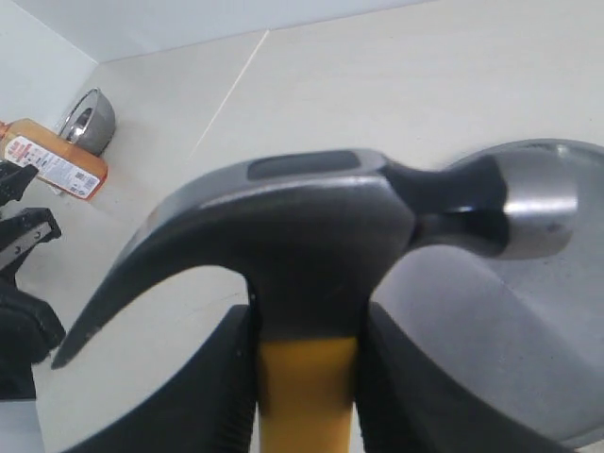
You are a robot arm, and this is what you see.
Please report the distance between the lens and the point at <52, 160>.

98.2 cm

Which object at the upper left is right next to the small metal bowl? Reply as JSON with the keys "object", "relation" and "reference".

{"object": "orange-brown item with a white label", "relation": "next to", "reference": "small metal bowl"}

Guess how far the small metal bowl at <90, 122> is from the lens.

113.7 cm

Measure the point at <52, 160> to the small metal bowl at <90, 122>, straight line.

19.0 cm

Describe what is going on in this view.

A gripper with black fingers has a claw hammer up close to the camera, above a pale tabletop. A large round grey dish lies on the right, and a few smaller items sit at the far left. Other black mechanical parts reach in from the left edge.

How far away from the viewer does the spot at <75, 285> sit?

86.1 cm

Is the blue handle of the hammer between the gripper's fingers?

The hammer's handle is between the fingers, but it is yellow-orange, not blue.

